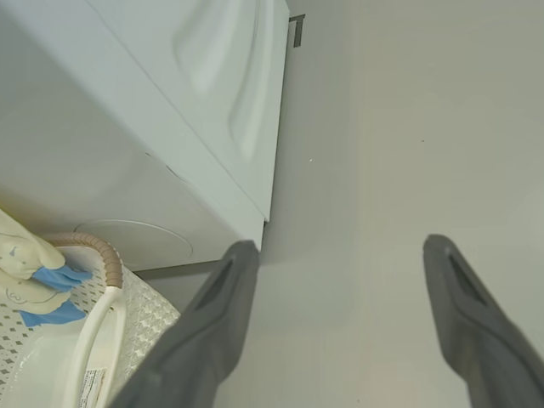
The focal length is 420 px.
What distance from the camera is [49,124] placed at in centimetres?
29.0

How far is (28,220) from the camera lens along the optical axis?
1.331 ft

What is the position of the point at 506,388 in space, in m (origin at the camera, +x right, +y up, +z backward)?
(0.038, -0.030, -0.063)

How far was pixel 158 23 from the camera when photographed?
33.6 cm

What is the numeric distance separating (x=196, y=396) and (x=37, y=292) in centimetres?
42.9

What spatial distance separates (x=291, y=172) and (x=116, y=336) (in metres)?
0.268

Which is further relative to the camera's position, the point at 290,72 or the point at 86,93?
the point at 290,72

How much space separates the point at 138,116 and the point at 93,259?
0.159m

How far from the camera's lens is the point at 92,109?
27.5 centimetres

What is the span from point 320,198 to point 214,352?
404 millimetres

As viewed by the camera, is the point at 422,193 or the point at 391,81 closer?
the point at 422,193

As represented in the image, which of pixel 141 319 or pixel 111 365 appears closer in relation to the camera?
pixel 111 365

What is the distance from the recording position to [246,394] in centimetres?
40.0

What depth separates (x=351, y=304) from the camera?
1.306ft

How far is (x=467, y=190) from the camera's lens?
40.8 cm

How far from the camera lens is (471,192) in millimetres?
406

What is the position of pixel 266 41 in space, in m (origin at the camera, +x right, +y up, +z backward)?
(-0.006, 0.215, -0.556)
